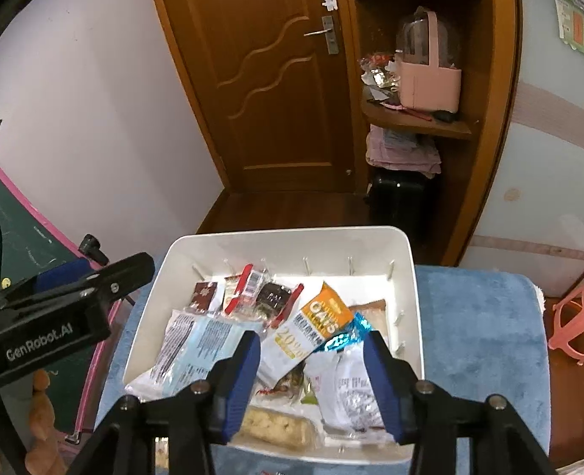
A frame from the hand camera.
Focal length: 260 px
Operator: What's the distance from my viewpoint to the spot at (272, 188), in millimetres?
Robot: 1620
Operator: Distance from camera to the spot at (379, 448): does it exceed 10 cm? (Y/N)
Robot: Y
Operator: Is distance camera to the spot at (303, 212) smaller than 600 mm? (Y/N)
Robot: N
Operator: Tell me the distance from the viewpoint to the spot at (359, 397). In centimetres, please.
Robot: 18.0
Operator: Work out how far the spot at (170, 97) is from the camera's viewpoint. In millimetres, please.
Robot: 1096
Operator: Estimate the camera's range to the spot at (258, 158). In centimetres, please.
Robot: 148.6
